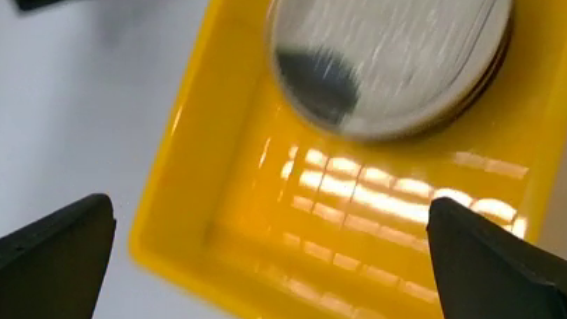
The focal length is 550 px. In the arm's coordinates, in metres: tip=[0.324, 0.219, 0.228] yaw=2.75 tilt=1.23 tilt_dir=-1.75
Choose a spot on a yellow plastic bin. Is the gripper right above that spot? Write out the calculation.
Yellow plastic bin: at (291, 224)
Spot straight below the gripper: (465, 262)
Offset right in the image ≈ -0.116 m
Offset up in the image ≈ 0.030 m
Image right, in the arm's axes = (cos(yaw), sin(yaw)) = (cos(2.75), sin(2.75)) = (-0.924, 0.382)
Image up, in the arm's axes = (-sin(yaw), cos(yaw)) = (-0.382, -0.924)
Move = offset right × image right + offset up × image up = -0.116 × (-0.924, 0.382) + 0.030 × (-0.382, -0.924) = (0.096, -0.072) m
Target = tip + move = (0.324, 0.219) + (0.096, -0.072) = (0.420, 0.147) m
Distance to move = √(0.096² + (-0.072)²) = 0.120 m
Lined up (within 0.02 m)? 0.120 ≥ 0.02, so no
